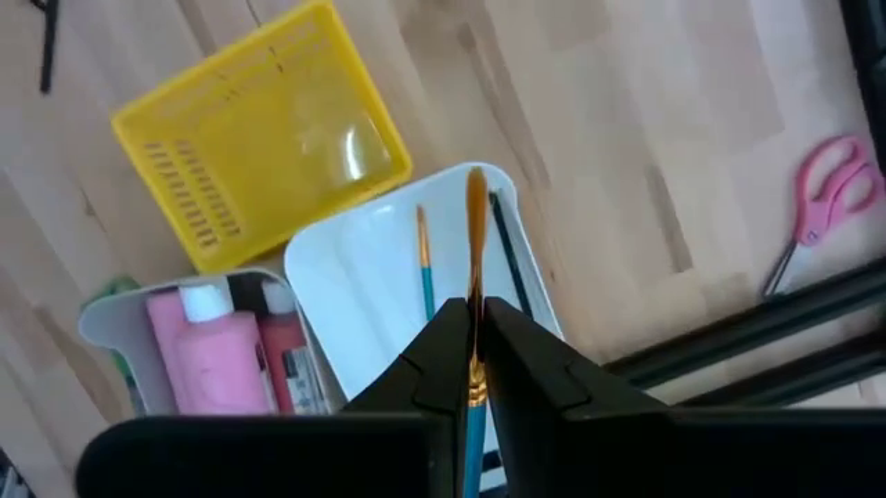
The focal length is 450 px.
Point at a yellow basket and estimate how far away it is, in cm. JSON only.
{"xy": [256, 132], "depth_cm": 32.0}
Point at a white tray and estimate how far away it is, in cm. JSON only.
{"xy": [375, 278], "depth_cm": 33.5}
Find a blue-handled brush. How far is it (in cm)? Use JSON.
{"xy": [425, 270], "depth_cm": 33.1}
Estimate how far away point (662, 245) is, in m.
0.33
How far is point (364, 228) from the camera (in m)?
0.33
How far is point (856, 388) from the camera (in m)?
0.34
